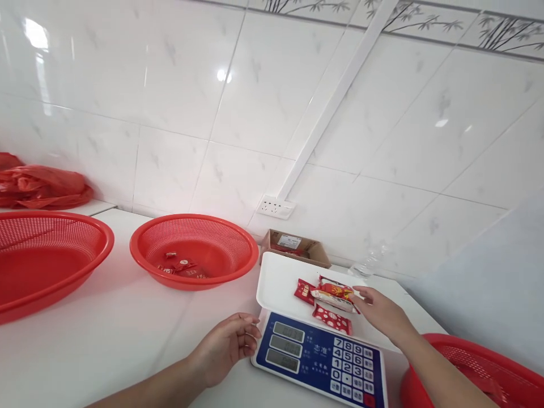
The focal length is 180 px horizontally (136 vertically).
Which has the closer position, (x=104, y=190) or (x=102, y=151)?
(x=102, y=151)

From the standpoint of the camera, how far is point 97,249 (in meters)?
0.340

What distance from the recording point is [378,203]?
0.698m

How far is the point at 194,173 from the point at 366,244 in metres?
0.734

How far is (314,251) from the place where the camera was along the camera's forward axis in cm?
74.7

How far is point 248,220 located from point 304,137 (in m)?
0.413

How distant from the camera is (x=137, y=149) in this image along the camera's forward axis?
0.558m

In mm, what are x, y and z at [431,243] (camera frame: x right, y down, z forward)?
(549, 188, 782)

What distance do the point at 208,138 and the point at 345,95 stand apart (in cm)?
40.7

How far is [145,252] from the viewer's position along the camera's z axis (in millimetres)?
433

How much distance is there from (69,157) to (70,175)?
112 mm

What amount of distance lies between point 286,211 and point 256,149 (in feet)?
0.958

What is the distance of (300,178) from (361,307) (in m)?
0.449

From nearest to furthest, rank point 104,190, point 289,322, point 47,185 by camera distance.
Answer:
point 289,322
point 47,185
point 104,190

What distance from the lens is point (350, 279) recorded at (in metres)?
0.564

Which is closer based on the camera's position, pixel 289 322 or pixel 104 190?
pixel 289 322

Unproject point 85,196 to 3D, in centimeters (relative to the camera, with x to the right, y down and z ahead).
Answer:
(-75.0, -3.9, 57.7)

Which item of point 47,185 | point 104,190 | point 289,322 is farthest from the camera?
point 104,190

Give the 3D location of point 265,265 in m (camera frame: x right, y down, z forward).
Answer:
(-0.020, 0.221, 0.493)

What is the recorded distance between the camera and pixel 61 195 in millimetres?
486

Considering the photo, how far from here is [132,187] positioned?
62.6cm

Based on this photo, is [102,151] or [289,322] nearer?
[289,322]

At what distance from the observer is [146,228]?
1.438 ft
